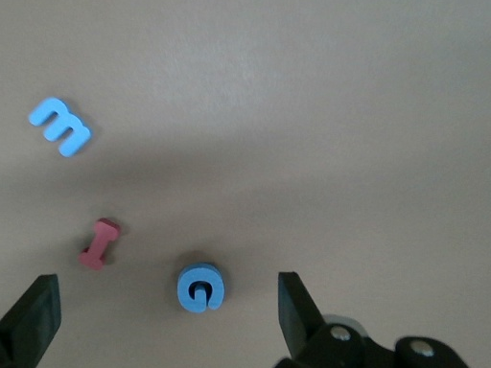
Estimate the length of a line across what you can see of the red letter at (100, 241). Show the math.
Real span ≈ 3.4 cm
Opposite edges: (88, 266), (111, 221)
Span in the image = sqrt((111 - 88)^2 + (266 - 221)^2) = 51 px
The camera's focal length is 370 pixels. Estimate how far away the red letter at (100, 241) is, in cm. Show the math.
Distance from the camera = focal length * real span / span in the image = 370 * 3.4 / 51 = 24.7 cm
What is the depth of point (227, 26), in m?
0.239
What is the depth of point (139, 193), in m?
0.247
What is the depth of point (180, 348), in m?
0.256
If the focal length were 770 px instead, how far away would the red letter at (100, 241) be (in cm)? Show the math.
Distance from the camera = focal length * real span / span in the image = 770 * 3.4 / 51 = 51.3 cm
